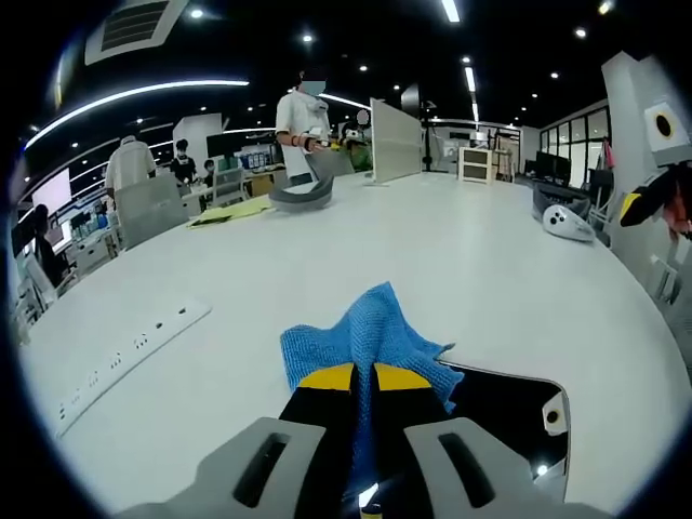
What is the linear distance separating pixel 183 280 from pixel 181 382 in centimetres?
19.1

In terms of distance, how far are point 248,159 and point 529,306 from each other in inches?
240.08

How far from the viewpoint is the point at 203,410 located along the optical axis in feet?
0.321

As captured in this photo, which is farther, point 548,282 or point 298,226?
point 298,226

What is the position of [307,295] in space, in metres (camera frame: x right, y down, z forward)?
(-0.048, 0.030, 0.214)

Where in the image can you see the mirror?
[507,404]

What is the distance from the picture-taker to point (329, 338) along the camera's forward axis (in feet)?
0.425

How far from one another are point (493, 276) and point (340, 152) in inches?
55.63

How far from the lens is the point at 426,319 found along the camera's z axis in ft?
0.571

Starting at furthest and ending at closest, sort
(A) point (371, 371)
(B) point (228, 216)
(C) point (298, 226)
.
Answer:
(B) point (228, 216) > (C) point (298, 226) > (A) point (371, 371)

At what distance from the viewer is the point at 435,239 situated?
32.6 cm

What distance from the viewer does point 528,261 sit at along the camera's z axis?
9.76 inches

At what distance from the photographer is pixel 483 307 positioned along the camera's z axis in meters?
0.180

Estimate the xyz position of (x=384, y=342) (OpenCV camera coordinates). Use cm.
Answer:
(1.6, 4.8, 13.6)

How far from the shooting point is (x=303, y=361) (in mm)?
117

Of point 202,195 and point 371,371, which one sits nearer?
point 371,371

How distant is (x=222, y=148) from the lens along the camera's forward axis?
288.9 cm

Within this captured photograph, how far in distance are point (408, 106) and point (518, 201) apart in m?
1.446
